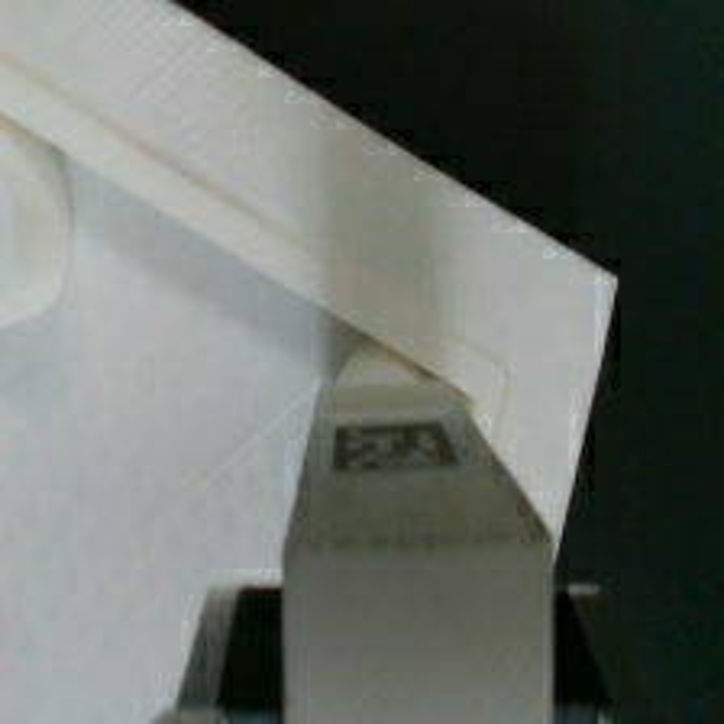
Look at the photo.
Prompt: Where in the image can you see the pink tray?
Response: I don't see the pink tray anywhere in the frame.

Prompt: Give a pixel on the tray, and its distance along the optical axis in millimeters.
Response: (486, 276), 124 millimeters

